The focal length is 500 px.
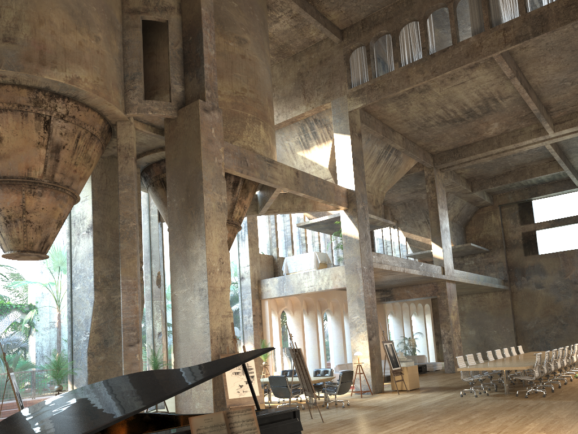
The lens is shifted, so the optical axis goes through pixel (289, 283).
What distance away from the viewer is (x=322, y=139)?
17385mm

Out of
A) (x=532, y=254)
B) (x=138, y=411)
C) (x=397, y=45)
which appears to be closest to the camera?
(x=138, y=411)

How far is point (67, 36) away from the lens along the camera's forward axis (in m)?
8.67

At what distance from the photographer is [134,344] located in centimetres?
953

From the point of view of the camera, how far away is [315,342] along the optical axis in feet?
66.1

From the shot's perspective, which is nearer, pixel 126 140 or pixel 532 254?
pixel 126 140

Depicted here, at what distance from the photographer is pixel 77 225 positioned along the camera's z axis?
38.9ft

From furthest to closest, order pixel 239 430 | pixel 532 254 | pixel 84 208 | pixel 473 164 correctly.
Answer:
1. pixel 532 254
2. pixel 473 164
3. pixel 84 208
4. pixel 239 430

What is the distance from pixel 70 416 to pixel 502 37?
14.2 meters

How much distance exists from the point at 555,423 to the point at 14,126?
34.8 feet

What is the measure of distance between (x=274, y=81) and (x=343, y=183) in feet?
16.6

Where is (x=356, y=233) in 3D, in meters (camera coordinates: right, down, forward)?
(2.07, -1.57, 15.26)

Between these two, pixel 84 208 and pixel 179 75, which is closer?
pixel 179 75

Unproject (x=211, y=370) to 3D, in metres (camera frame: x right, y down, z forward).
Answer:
(-0.39, 0.44, 2.53)

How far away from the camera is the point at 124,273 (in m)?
9.68

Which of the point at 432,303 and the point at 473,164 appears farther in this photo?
the point at 432,303

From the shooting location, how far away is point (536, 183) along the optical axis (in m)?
26.9

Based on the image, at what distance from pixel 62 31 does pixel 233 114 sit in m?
4.32

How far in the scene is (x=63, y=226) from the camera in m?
47.0

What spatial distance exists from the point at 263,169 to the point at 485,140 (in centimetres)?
1200

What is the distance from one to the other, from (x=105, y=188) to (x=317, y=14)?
8434 mm

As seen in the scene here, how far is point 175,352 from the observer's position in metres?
9.70

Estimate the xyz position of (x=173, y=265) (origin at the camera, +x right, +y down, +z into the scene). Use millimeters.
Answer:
(-2298, -375, 9877)
